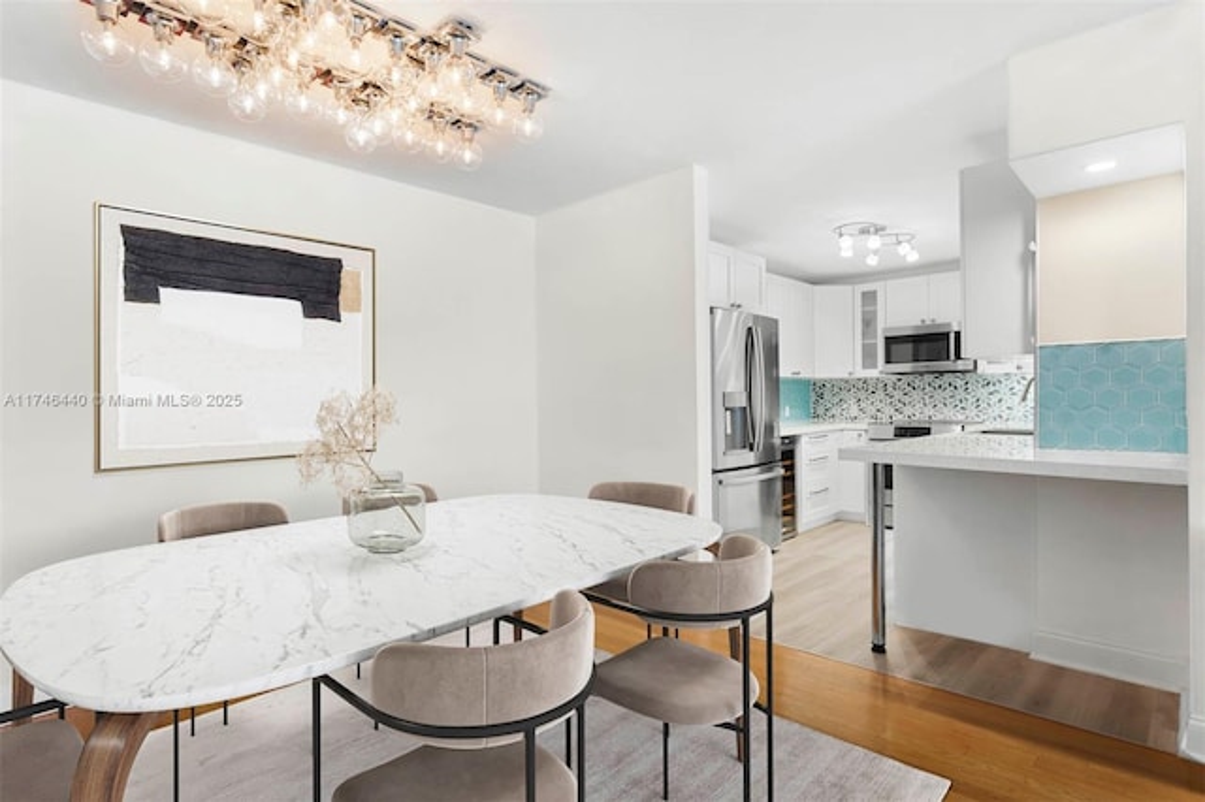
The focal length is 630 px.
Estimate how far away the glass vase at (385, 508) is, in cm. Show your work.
Edge pixels: (345, 513), (426, 513)
Physical span ~ 22.5 cm
Span in the image = 426 - 345 = 81 px
Depth = focal length * physical span / span in the image = 630 * 22.5 / 81 = 175.0 cm
